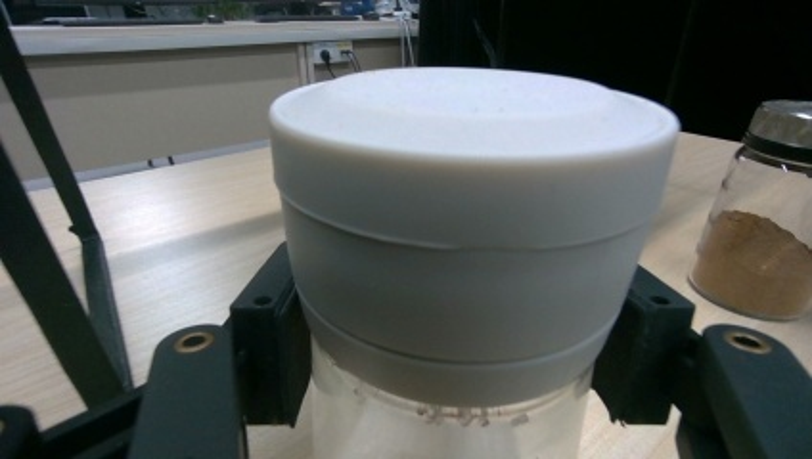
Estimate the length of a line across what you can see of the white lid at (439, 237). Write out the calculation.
Actual size ≈ 4.9 cm
Edge pixels: (288, 237), (644, 237)
Size in pixels = 644 - 288 = 356 px
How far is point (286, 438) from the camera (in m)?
0.164
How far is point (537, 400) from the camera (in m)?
0.062
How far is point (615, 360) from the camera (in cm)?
7.4
